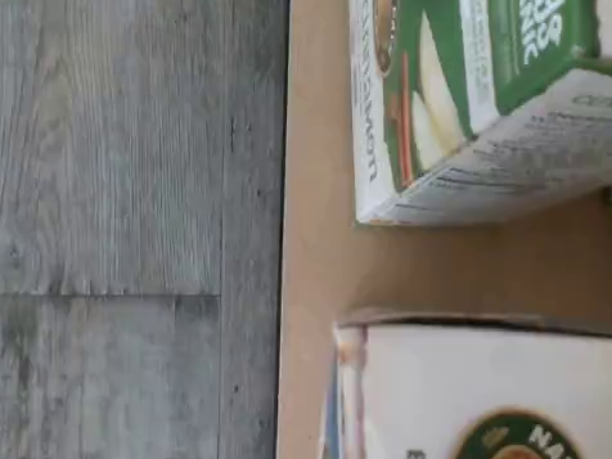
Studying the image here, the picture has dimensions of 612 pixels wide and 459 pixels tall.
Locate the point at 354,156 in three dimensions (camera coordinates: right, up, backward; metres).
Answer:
(0.020, 0.030, -0.315)

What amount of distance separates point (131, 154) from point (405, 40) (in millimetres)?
214

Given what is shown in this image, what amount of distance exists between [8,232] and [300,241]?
0.524 ft

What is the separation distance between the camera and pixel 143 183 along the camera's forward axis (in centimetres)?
39.9

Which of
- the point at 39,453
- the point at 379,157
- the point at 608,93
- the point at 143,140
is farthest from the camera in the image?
the point at 143,140

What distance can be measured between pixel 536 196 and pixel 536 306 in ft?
0.318

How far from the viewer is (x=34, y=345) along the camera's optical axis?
0.383 meters

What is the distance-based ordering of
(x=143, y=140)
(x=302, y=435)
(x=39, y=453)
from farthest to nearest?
(x=143, y=140) > (x=39, y=453) > (x=302, y=435)

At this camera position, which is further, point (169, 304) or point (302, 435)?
point (169, 304)

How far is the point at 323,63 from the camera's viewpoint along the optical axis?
0.332 meters

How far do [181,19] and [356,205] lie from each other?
0.549 feet

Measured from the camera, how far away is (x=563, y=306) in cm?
32.4

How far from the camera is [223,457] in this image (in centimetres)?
38.3

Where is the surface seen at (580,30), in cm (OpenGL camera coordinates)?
(4.4, 3.2, -12.4)

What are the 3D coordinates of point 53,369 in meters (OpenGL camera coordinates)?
(-0.123, -0.068, -0.382)

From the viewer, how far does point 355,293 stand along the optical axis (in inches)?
12.59

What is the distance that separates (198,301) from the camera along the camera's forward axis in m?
0.392

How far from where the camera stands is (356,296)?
0.320 m

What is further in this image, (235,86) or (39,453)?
(235,86)

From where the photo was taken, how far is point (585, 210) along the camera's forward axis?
0.331 m

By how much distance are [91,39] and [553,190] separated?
0.270 metres

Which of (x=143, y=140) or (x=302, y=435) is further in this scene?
(x=143, y=140)

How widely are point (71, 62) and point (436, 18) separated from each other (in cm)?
26.4
